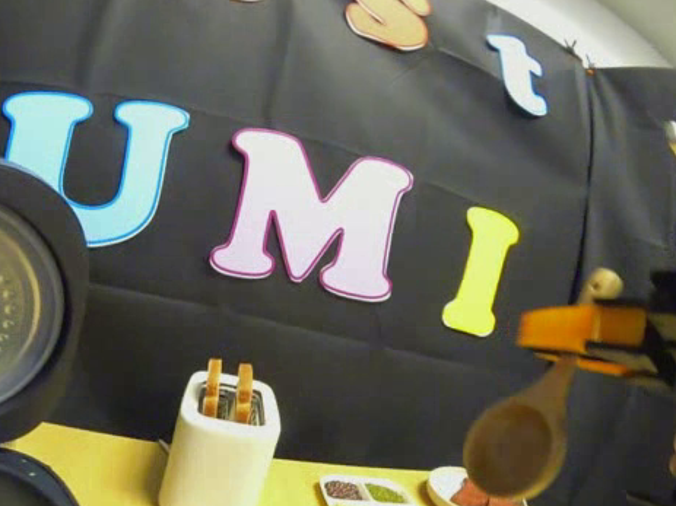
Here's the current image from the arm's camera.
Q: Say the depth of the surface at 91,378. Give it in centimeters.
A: Depth: 66.5 cm.
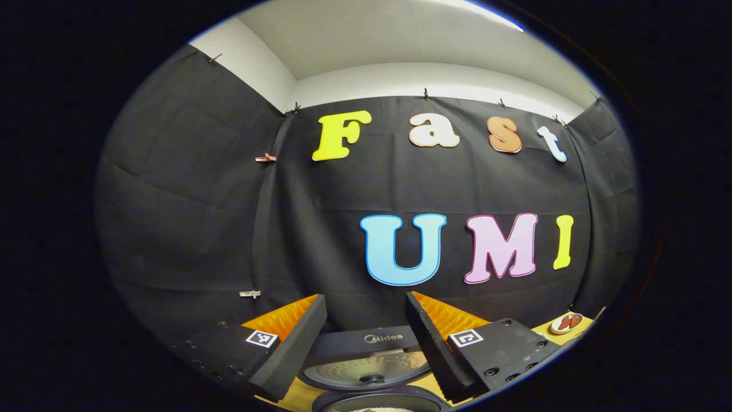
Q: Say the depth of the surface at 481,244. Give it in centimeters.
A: Depth: 57.5 cm.
